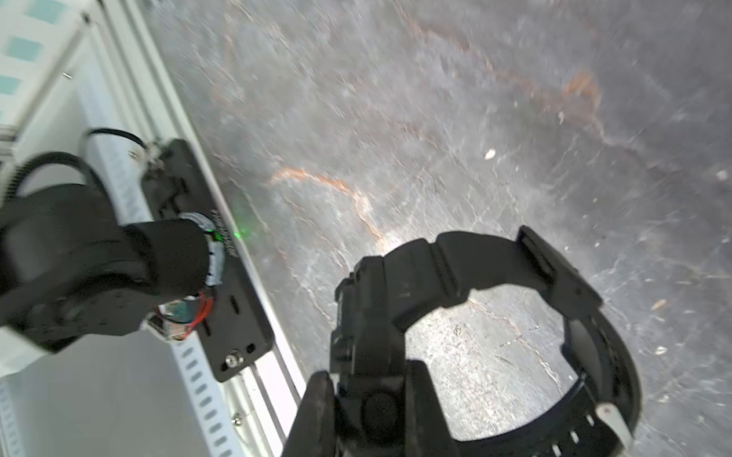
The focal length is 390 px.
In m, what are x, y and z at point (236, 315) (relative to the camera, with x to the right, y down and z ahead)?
(-0.108, 0.065, 0.330)

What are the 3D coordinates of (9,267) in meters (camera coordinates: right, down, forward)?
(-0.199, 0.020, 0.217)

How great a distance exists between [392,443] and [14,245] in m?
0.246

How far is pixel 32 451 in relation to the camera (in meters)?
0.510

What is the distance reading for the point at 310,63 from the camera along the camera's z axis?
0.291 meters

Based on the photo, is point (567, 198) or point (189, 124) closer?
point (567, 198)

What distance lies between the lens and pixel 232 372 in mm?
338

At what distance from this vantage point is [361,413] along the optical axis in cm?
8.4

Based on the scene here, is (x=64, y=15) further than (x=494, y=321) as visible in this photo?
Yes

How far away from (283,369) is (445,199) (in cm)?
18.4

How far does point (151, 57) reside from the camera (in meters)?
0.373

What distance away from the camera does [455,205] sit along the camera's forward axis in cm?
25.2

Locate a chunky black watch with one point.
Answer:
(473, 266)

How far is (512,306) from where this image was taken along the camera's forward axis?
0.795 ft

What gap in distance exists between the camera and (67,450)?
47.3 cm

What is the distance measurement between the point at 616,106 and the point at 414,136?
0.380 feet

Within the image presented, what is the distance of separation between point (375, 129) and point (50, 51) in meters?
0.438
